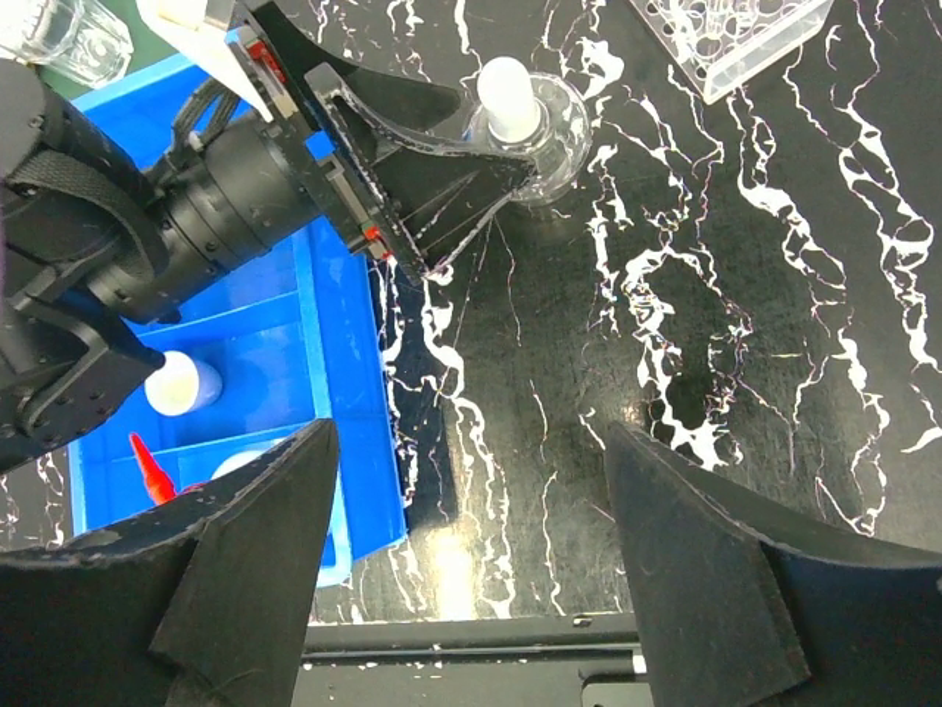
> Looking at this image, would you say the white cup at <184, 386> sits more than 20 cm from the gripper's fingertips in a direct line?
yes
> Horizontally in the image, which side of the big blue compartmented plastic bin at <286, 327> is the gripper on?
right
